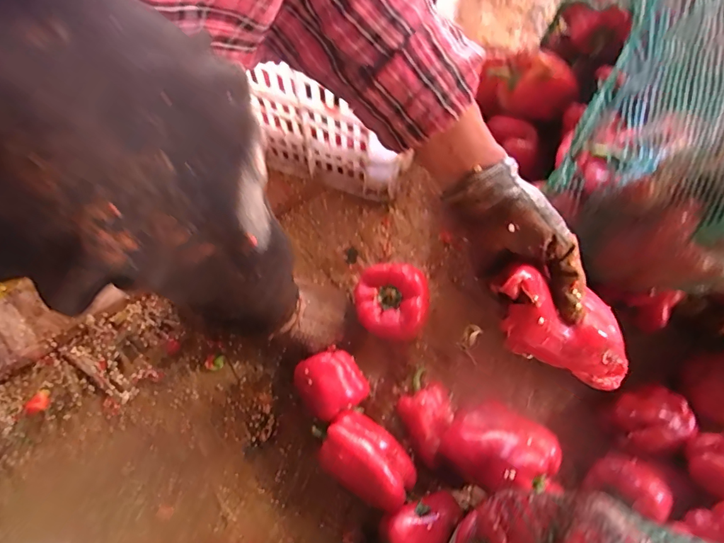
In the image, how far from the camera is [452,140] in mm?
331

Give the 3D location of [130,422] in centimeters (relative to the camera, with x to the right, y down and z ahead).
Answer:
(-30.9, 20.3, 59.8)

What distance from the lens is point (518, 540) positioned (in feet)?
1.300

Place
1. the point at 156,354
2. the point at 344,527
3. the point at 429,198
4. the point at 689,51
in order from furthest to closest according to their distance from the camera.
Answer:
the point at 429,198 > the point at 156,354 > the point at 344,527 > the point at 689,51

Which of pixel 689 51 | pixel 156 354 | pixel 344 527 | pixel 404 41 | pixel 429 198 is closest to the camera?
pixel 404 41

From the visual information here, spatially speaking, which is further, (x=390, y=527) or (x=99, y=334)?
(x=99, y=334)

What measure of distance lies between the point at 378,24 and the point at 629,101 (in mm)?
328

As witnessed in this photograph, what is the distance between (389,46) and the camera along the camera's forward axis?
11.97 inches

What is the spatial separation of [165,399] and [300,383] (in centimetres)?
19.9

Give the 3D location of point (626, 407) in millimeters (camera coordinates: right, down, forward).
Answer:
(324, 167, 564)

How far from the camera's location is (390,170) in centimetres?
60.1

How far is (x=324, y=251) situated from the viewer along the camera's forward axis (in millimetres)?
659

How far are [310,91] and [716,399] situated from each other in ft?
1.954

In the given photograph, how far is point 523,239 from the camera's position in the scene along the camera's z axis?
1.141 ft

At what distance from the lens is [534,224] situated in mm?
343

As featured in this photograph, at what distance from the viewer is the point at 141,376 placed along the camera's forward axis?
609 mm

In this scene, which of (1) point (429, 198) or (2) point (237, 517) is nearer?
(2) point (237, 517)

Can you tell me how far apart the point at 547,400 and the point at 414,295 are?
23.7 cm

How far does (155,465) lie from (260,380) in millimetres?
173

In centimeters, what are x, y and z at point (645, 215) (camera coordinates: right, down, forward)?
(29.6, -5.8, 48.1)

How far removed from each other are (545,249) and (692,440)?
14.49 inches

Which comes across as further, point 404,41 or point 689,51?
point 689,51

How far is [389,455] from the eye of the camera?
53.6 cm
